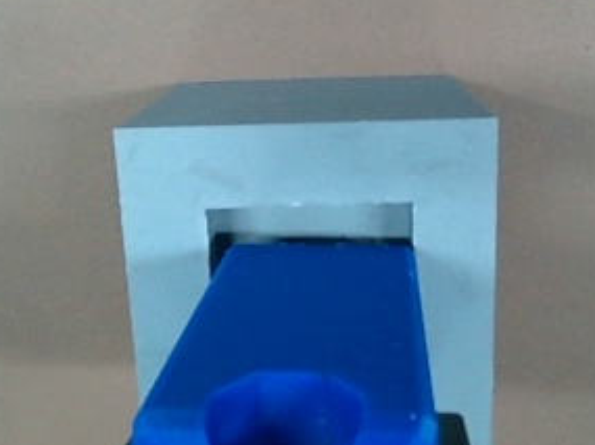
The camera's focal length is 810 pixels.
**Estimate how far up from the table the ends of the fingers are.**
12.1 cm.

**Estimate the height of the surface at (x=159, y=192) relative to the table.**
8.2 cm.

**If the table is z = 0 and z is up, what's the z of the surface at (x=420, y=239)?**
8.1 cm.

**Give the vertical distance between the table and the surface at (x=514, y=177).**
0.0 cm.

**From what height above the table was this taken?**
26.0 cm.

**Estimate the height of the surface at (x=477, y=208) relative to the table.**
8.2 cm.

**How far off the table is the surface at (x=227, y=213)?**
7.7 cm.

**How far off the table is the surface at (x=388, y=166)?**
8.1 cm.

